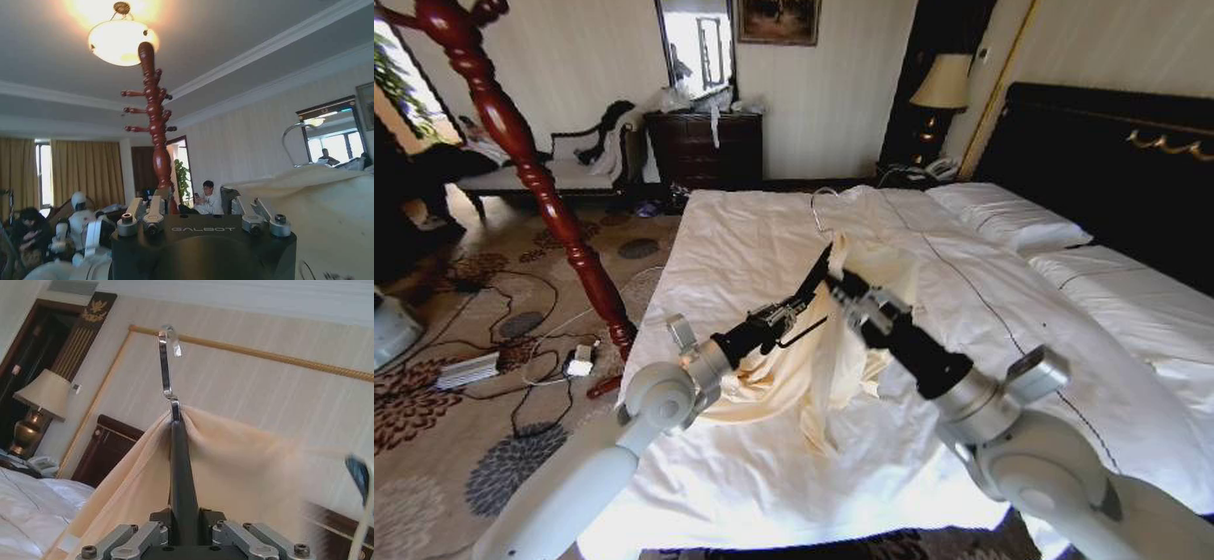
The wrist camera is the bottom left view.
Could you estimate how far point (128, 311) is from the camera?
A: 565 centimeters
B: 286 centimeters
B
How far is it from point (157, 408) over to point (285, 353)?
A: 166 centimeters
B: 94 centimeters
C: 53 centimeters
B
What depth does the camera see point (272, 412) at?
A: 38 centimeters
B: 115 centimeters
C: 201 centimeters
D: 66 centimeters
C
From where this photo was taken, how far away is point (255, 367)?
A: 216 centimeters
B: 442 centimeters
A
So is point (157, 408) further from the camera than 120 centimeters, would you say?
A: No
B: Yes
B
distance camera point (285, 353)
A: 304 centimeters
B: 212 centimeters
B
